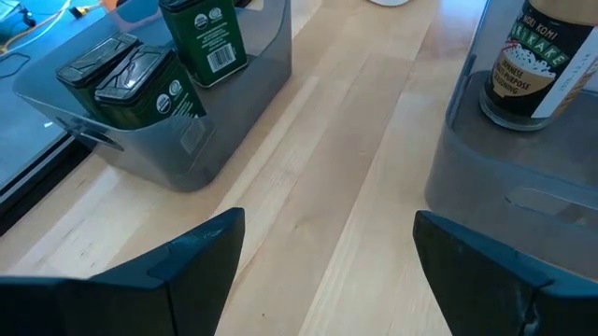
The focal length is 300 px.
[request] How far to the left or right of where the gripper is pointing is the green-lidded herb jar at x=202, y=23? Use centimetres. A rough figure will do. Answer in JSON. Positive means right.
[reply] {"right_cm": -10}
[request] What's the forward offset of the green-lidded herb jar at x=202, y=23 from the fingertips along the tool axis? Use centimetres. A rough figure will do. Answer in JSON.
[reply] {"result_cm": 19}
